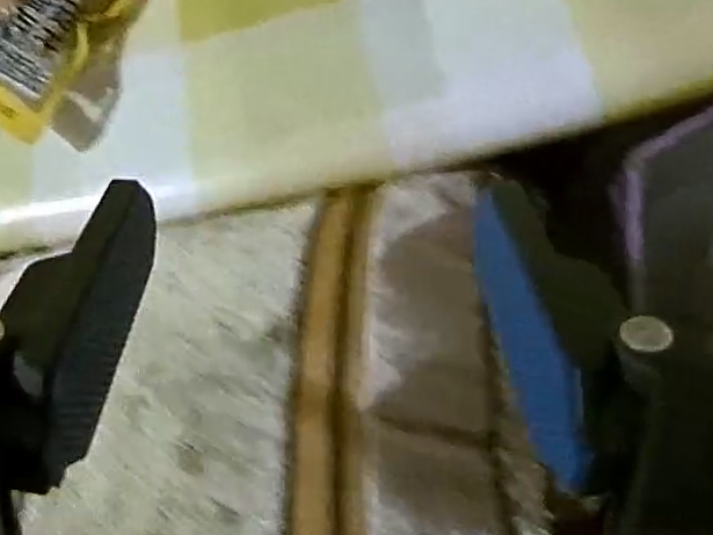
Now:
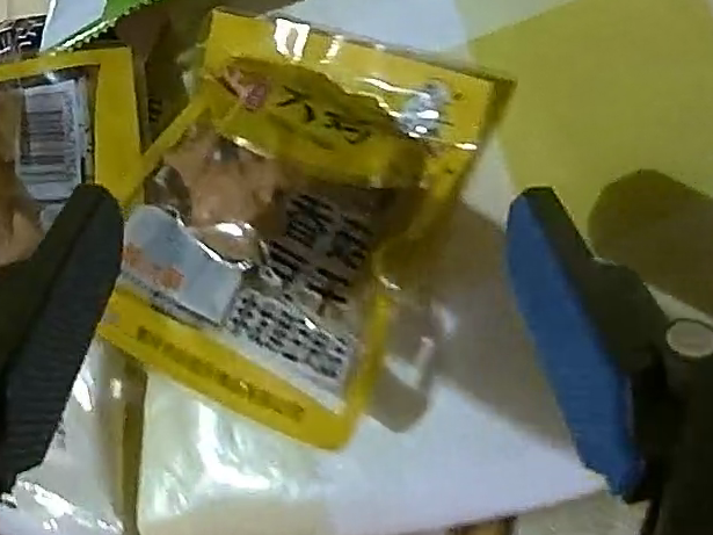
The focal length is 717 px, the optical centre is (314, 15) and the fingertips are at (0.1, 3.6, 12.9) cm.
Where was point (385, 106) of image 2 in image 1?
out of view
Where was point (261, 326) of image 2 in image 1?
[3, 61]
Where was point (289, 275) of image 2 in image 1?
[25, 29]
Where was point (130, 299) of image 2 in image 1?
out of view
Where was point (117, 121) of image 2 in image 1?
out of view
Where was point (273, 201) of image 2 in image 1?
out of view
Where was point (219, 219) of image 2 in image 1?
out of view
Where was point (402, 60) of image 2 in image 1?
out of view
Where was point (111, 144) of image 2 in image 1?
out of view
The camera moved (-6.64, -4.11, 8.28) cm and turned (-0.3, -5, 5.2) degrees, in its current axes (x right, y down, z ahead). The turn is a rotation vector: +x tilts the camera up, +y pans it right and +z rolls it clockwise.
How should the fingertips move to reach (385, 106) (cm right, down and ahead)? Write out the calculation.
In image 1: out of view, so can't triangulate
Depth ≈ 15.8 cm
Right of the camera = (x - centre x) · depth / focal length = (385 - 314) · 15.8 / 717 = 1.6 cm
Down from the camera = (y - centre y) · depth / focal length = (106 - 15) · 15.8 / 717 = 2.0 cm
Offset = (right, down, depth) - fingertips = (1.6, 2.0, 15.8) - (0.1, 3.6, 12.9) = (1.5, -1.6, 2.9) cm
Between the fingers? no
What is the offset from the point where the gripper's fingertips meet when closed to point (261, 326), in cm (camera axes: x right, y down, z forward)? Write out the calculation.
In image 1: (3, 61)
Lens distortion: large, but it mostly cancels out here
Without the rotation = (3, 61) rotated by (0.3, 5, -5.2) degrees = (80, 80)
Shift in y = 80 - 326 = -246 px
Pixels from centre = 80 - 15 = 65 px
Depth = (focal length · move down - pixels from centre · move ahead) / shift = (717 · (-4.11) - 65 · 8.28) / (-246) = (-2946.87 - 538.2) / (-246) = -3485.07 / (-246) = 14.2 cm
Right of the camera ≈ -1.1 cm
Down from the camera ≈ 6.6 cm
Offset = (right, down, depth) - fingertips = (-1.1, 6.6, 14.2) - (0.1, 3.6, 12.9) = (-1.2, 3.0, 1.3) cm
Between the fingers? no
